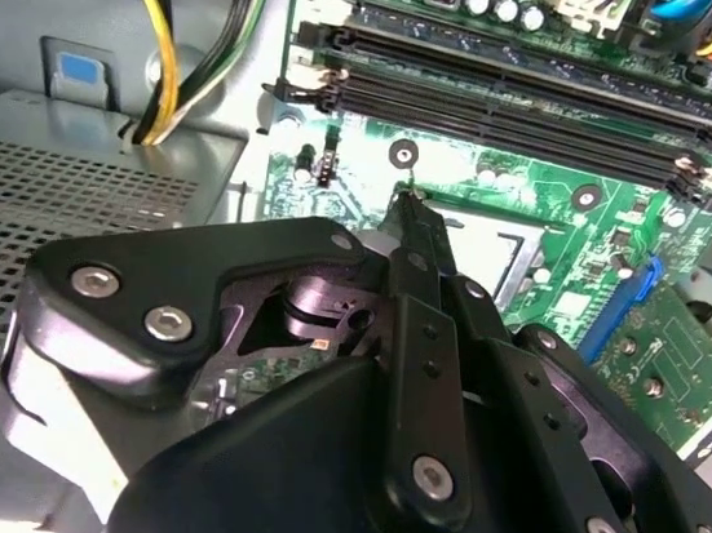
What distance separates the surface at 335,258 from the camera?
About 10.9 cm.

Can you tell how far the surface at 500,257 is from the camera?
Looks like 21.2 cm.

Say the depth of the surface at 122,383.
It's about 6.9 cm away.

